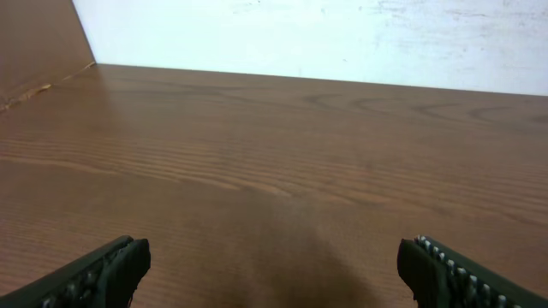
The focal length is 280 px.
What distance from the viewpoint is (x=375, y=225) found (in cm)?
29.5

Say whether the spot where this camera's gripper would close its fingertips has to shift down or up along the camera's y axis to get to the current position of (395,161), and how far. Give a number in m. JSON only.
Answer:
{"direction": "up", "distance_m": 0.024}

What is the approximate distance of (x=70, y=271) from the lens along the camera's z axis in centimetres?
6.4

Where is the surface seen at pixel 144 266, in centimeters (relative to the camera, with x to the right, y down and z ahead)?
(-4.4, 3.7, 9.2)

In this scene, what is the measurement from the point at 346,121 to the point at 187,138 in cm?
25.6

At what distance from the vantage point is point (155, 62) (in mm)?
640

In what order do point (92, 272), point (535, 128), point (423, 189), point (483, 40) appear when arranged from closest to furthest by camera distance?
1. point (92, 272)
2. point (423, 189)
3. point (535, 128)
4. point (483, 40)

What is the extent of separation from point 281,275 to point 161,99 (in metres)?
0.410

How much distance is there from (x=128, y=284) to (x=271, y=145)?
0.331m

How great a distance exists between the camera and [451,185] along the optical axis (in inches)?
13.59

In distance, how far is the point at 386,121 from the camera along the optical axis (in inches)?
18.36

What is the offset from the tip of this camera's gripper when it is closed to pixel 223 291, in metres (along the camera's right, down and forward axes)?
(-0.044, 0.085, 0.143)

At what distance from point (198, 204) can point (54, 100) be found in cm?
41.7

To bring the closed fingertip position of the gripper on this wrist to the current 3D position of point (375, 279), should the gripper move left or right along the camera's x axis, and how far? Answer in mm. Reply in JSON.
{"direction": "right", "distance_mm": 90}

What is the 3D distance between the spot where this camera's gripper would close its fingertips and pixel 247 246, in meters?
0.189

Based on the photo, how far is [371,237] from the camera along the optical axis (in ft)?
0.929

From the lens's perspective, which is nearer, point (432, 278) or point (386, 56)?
point (432, 278)

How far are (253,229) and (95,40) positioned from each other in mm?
621

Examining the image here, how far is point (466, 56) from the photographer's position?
1.743 ft

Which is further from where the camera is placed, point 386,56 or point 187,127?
point 386,56

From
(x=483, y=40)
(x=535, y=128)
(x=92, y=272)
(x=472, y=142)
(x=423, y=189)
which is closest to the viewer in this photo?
(x=92, y=272)

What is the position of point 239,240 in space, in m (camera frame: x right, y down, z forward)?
(-0.037, 0.087, 0.279)

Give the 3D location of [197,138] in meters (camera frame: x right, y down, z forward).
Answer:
(-0.120, -0.024, 0.422)

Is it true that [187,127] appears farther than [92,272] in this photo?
Yes

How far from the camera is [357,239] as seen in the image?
28.2cm

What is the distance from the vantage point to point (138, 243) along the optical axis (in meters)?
0.087

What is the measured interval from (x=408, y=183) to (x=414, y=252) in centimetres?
29.0
